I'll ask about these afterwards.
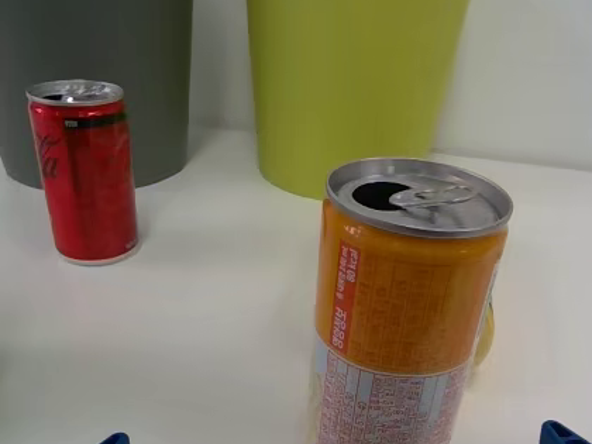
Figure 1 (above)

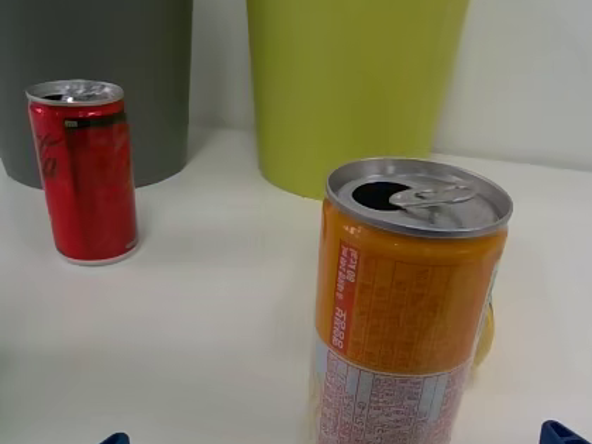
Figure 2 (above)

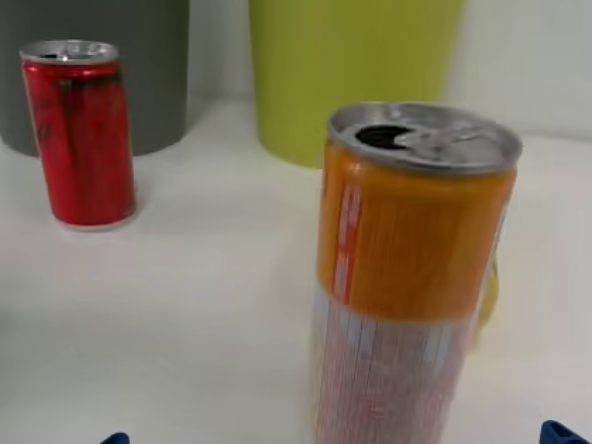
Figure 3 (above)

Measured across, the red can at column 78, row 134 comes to 53 millimeters.
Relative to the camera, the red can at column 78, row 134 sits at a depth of 314 millimeters.
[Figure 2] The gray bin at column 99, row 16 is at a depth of 377 millimeters.
